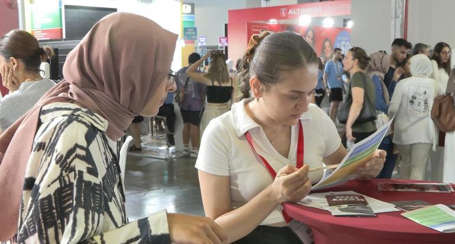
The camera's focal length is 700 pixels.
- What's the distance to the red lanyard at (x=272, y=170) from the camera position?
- 2.40m.
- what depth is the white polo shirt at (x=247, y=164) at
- 2.41m.
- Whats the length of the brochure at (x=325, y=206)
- 0.32m.
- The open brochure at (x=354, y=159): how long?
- 0.35m.
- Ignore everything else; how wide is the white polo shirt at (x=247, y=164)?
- 0.50m.
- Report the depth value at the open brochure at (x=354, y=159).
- 2.28m.
